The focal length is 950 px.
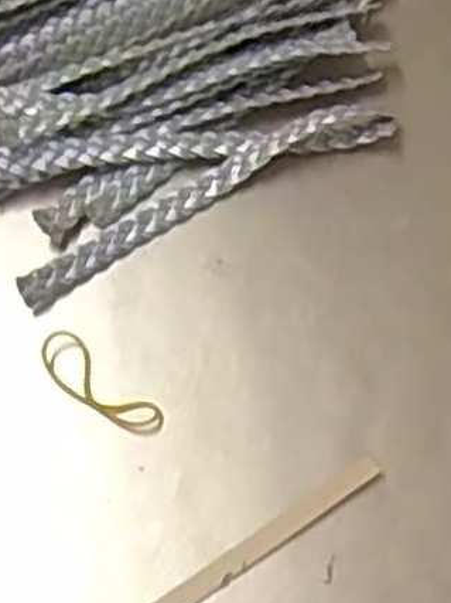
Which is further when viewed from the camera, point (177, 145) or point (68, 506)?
point (177, 145)

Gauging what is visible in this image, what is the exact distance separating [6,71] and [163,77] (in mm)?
70

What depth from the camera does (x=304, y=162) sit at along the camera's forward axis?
406 millimetres

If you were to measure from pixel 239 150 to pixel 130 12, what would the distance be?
0.284 ft

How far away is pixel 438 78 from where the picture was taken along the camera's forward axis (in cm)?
42.7

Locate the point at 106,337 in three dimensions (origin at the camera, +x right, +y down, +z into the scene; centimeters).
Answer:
(-4.6, 1.4, 37.2)

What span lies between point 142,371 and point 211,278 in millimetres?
49

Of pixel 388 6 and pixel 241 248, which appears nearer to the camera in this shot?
pixel 241 248

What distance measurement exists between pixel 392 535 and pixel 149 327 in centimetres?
12.3

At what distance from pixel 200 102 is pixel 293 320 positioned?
4.19 inches

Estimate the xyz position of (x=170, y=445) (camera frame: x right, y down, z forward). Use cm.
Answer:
(-2.1, 5.3, 35.2)

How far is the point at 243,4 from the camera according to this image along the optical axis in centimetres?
44.6

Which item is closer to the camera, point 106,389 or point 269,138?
point 106,389

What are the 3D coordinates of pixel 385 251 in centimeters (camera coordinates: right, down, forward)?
(6.4, -2.0, 38.6)

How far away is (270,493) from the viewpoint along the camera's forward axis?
341 mm

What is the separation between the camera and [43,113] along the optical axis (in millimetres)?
408

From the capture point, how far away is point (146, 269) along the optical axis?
15.27 inches

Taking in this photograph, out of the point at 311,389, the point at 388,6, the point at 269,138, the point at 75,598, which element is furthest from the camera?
the point at 388,6

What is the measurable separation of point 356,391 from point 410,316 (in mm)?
39

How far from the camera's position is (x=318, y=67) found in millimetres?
416

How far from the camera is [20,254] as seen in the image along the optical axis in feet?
1.294

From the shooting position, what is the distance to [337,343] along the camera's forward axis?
14.42 inches

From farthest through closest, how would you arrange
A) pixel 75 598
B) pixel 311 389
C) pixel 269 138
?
pixel 269 138 → pixel 311 389 → pixel 75 598
